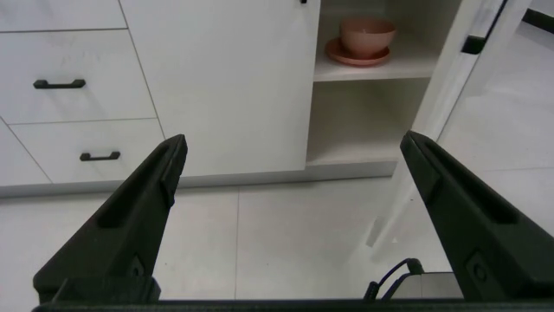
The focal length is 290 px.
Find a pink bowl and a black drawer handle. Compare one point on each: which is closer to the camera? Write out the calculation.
Pink bowl: pixel (368, 26), depth ≈ 79.5 cm
Black drawer handle: pixel (41, 83), depth ≈ 62.5 cm
Comparison: 62.5 < 79.5
Closer to the camera: black drawer handle
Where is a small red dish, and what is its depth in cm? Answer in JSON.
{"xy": [335, 51], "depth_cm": 75.8}
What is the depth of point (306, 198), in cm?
92.4
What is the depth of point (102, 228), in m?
0.08
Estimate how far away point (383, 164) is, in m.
0.95
